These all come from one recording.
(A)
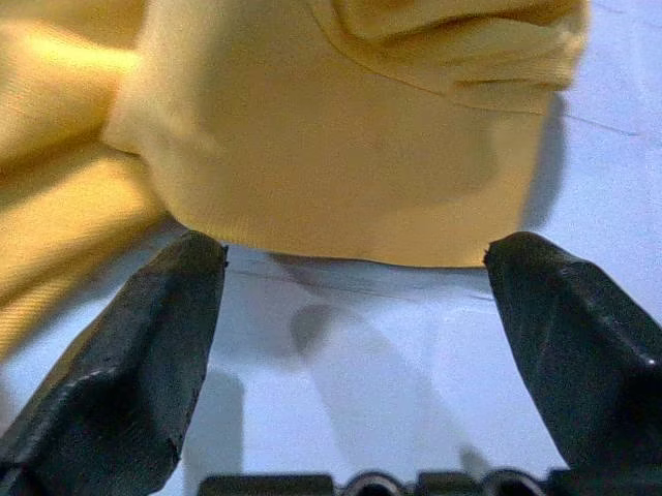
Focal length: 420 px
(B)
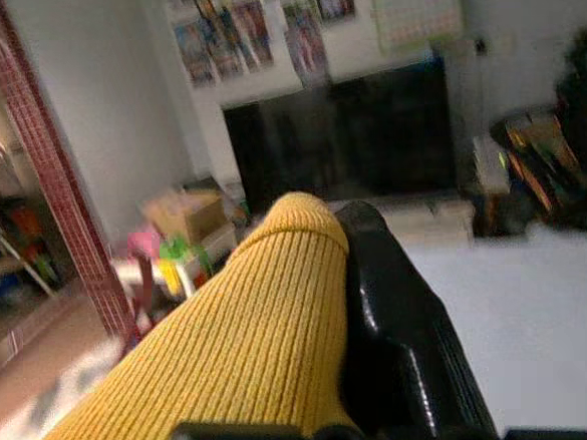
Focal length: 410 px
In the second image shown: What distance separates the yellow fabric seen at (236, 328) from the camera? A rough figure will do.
It's about 7 cm away.
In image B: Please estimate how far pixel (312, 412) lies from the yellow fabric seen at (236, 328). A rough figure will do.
About 2 cm.
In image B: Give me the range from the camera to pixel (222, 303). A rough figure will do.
7 cm from the camera.
